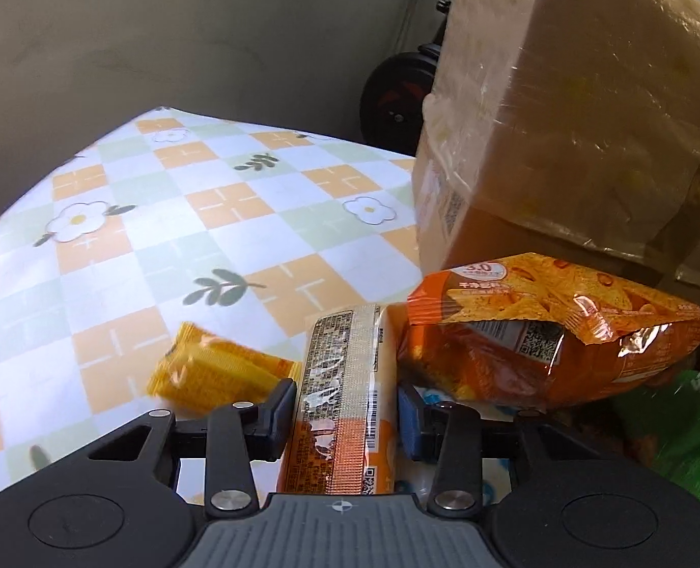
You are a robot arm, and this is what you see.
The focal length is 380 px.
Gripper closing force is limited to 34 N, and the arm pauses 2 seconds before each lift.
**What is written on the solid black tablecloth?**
The tablecloth isn't black; it's pale with coloured checks.

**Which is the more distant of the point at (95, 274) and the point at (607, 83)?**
The point at (95, 274).

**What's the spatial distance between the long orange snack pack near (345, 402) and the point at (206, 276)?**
14.5cm.

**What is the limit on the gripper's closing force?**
The closing force is limited to 34 N.

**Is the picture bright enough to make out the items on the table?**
Yes, the table is well lit.

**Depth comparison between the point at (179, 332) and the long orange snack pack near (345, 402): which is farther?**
The point at (179, 332).

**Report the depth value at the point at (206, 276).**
22.1cm.

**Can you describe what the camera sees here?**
A dark two-fingered gripper reaches over a table covered with a checked, flower-patterned cloth. Several packaged items lie on the table, and a large cardboard box stands on the right. Behind the table are a plain grey wall and part of a dark wheel.

